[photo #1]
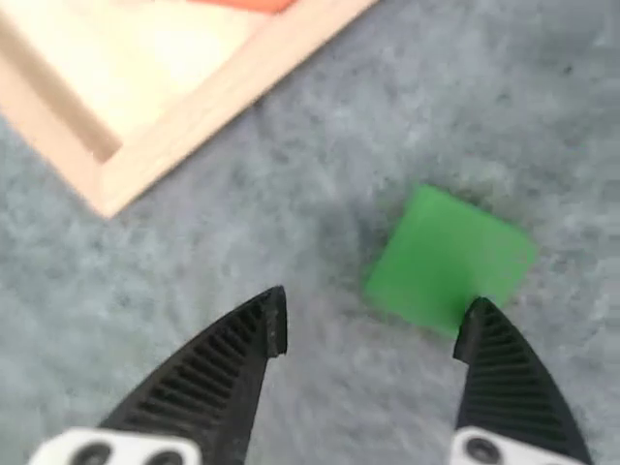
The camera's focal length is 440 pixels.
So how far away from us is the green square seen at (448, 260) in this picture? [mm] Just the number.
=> 124
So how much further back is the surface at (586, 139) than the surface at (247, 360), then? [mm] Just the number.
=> 23
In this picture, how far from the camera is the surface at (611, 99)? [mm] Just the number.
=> 117
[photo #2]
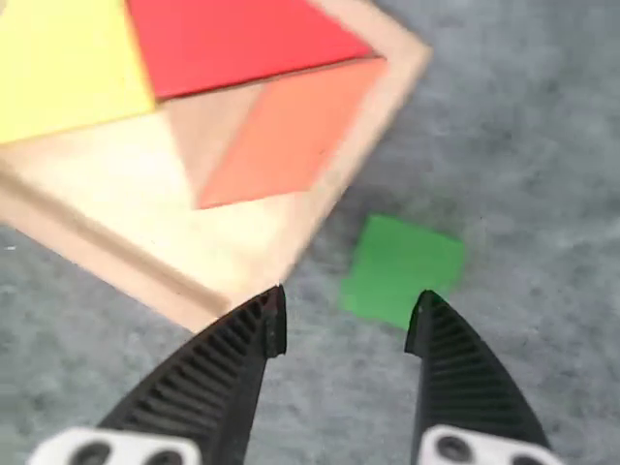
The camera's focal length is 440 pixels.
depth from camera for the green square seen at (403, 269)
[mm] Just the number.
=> 152
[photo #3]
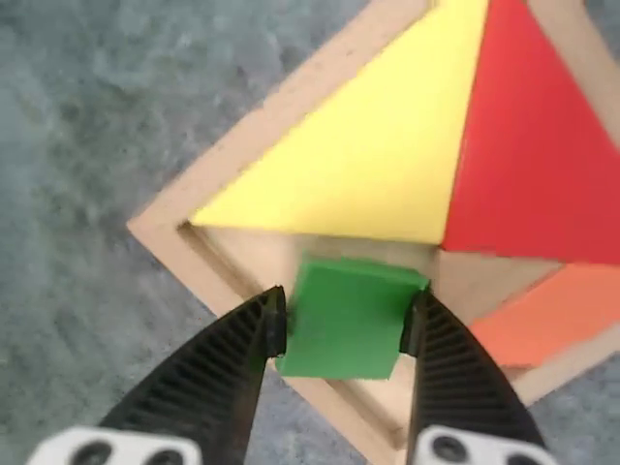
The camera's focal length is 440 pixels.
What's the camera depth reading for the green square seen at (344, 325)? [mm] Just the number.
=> 129
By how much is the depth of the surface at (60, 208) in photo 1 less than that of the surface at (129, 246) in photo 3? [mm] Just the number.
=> 20
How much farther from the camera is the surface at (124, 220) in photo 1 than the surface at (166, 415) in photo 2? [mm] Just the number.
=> 41
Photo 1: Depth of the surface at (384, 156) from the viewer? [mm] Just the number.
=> 120
